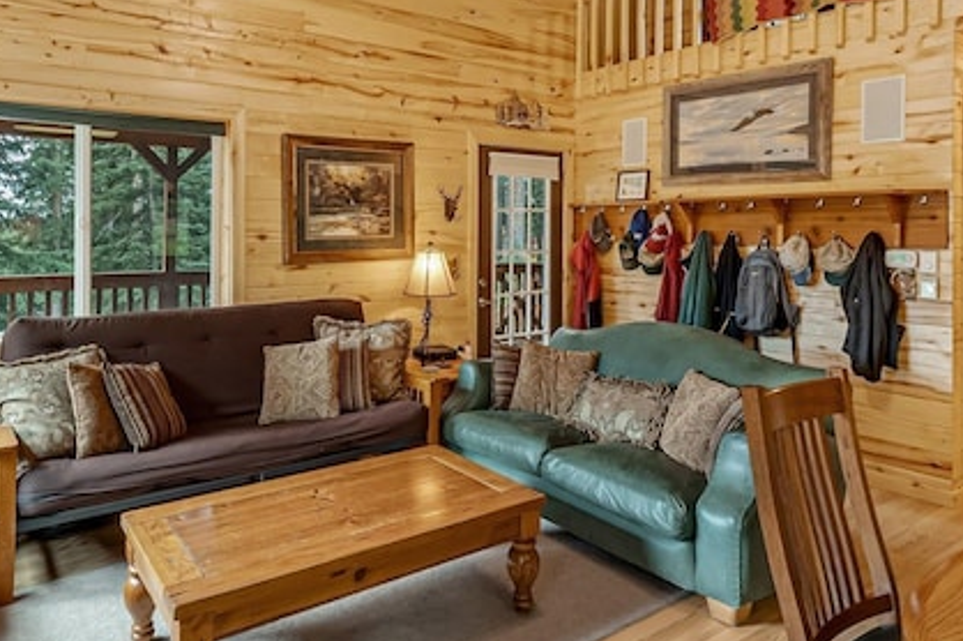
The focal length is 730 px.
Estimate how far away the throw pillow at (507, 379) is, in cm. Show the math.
Edges: (506, 343), (506, 409)
Real size ≈ 34.6 cm
Apparent size = 409 - 343 = 66 px
Depth = focal length × real size / apparent size = 730 × 34.6 / 66 = 382.7 cm
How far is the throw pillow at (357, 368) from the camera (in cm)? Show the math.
Edges: (351, 334), (357, 411)
Real size ≈ 39.4 cm
Apparent size = √((357 - 351)² + (411 - 334)²) = 77 px
Depth = focal length × real size / apparent size = 730 × 39.4 / 77 = 373.5 cm
